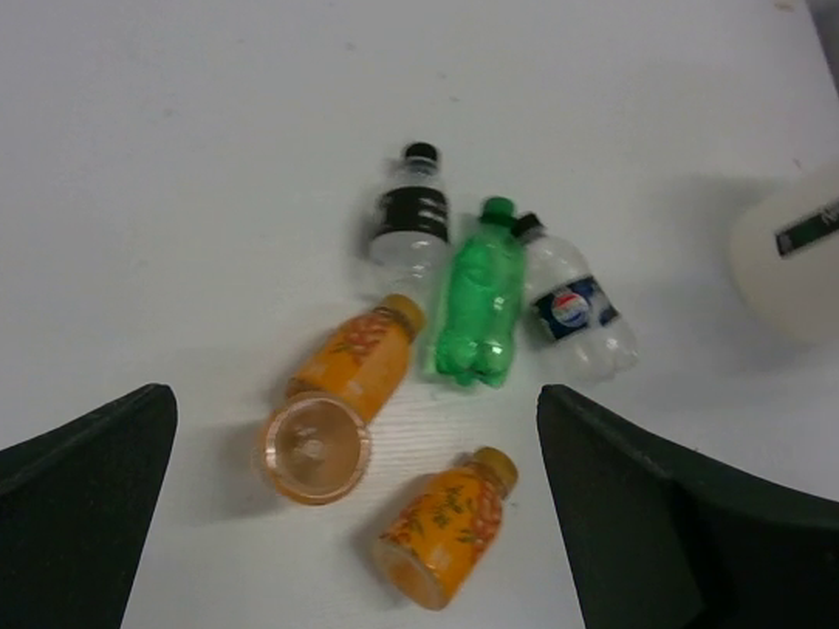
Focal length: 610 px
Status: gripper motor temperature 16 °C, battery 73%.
> How much length does the green bottle at 476,299 have? Use a full sentence.
Measured end to end, the green bottle at 476,299 is approximately 160 mm.
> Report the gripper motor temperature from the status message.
16 °C
> Work out how far the green bottle at 476,299 is from the camera's viewpoint. Use a full sentence.
The distance from the camera to the green bottle at 476,299 comes out to 471 mm.
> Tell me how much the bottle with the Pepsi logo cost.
Can't tell its price from the photo.
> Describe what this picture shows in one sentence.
Several plastic bottles, some clear, one green and some orange with a floral pattern, lie on a white surface near an orange-rimmed round item, with dark gripper fingers at the lower edges and a white object at the right.
> Can you estimate how wide the green bottle at 476,299 actually is? Use a full sentence.
The real width of the green bottle at 476,299 is roughly 61 mm.
